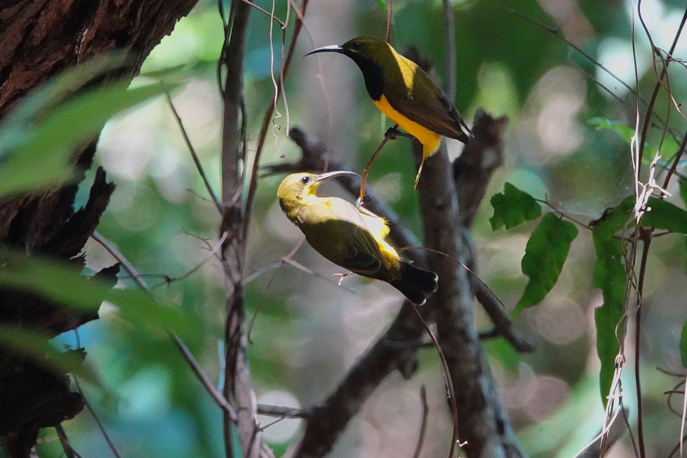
In the real world, the longest dimension of the green leaf at (610, 288) is about 107 millimeters.
